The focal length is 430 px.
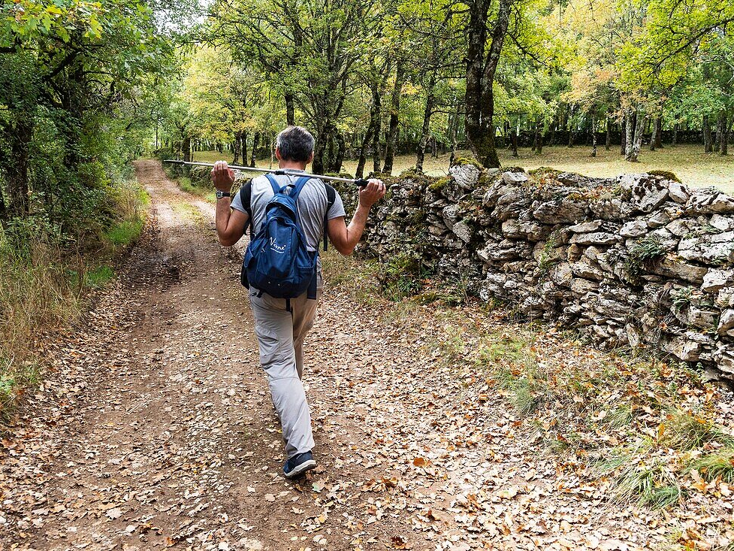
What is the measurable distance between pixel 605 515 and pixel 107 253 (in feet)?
38.5

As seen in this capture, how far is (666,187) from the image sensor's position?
5203 mm

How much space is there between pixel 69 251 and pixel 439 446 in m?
8.49

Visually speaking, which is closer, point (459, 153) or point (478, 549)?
point (478, 549)

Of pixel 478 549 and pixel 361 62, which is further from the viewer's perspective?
pixel 361 62

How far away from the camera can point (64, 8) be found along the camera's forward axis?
416 cm

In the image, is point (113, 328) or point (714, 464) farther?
point (113, 328)

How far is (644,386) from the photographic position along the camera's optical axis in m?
4.54

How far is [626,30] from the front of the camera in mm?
25512

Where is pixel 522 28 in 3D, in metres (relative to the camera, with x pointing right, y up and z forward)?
(4.14, 6.61, 11.73)

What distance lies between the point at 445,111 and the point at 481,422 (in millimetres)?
20154

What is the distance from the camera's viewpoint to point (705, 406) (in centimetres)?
417

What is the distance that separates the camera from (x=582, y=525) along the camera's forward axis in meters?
3.36

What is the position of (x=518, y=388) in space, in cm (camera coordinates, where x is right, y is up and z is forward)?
(172, -128, 498)

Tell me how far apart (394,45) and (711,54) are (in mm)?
21029

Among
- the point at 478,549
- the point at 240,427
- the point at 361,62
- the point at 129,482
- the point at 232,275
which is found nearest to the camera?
the point at 478,549

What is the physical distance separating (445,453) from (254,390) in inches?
92.7

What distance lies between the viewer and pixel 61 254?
27.5ft

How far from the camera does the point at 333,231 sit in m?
3.72

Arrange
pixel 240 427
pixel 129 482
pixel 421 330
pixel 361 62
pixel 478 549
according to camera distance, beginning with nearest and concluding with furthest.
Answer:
1. pixel 478 549
2. pixel 129 482
3. pixel 240 427
4. pixel 421 330
5. pixel 361 62

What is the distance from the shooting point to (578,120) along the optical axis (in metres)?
38.5

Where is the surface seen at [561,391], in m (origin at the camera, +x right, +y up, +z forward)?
(2.06, -1.23, 4.68)

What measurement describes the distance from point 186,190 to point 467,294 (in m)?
26.9
